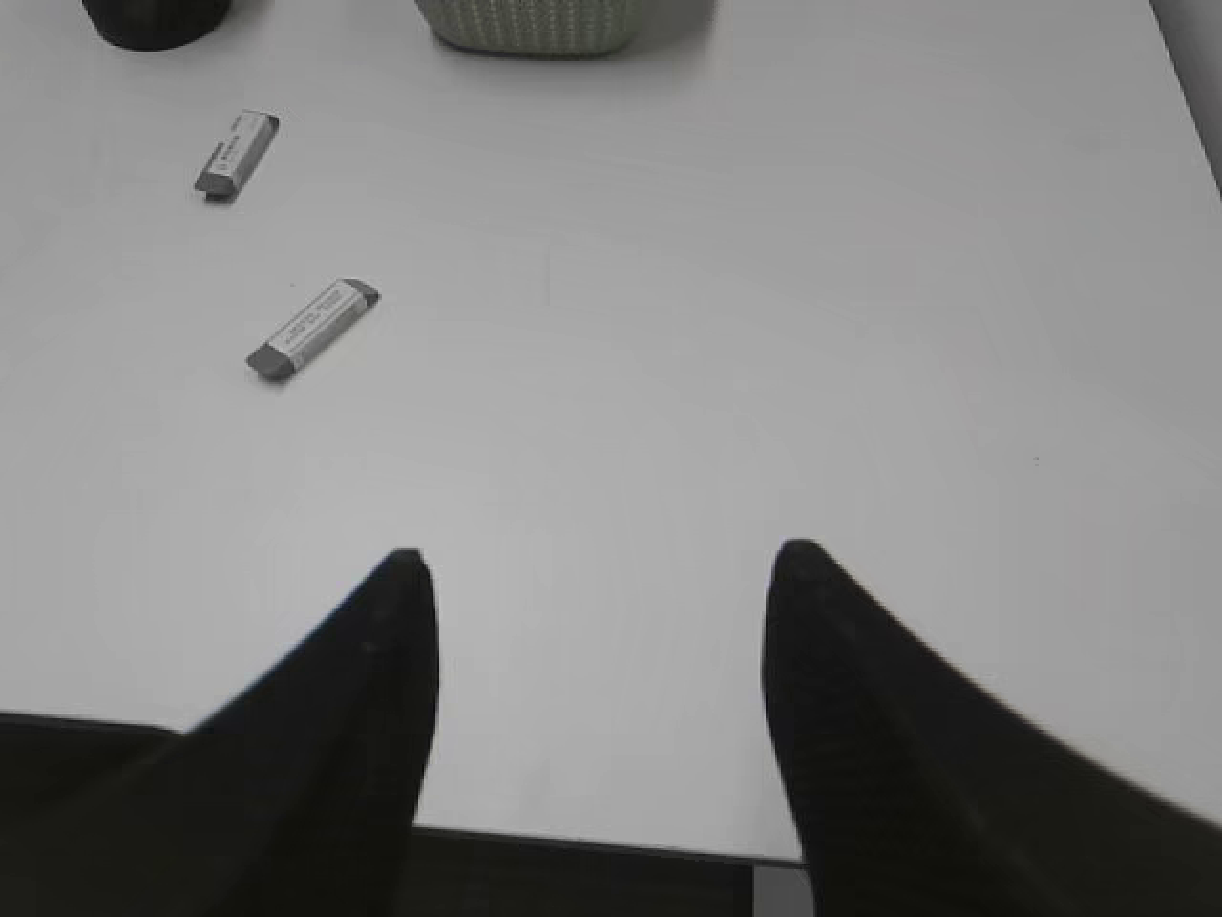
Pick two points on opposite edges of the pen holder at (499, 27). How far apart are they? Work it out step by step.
Physical span ≈ 11.1 cm
Opposite edges: (432, 28), (638, 28)
Apparent span = 638 − 432 = 206 px
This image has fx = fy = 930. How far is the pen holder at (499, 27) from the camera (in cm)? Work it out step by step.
Depth = focal length × physical span ÷ apparent span = 930 × 11.1 ÷ 206 = 50.1 cm
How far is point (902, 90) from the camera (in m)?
0.50
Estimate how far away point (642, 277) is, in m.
0.43
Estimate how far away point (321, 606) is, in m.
0.35
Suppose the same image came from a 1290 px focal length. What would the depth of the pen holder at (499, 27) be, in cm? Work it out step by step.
Depth = focal length × physical span ÷ apparent span = 1290 × 11.1 ÷ 206 = 69.5 cm
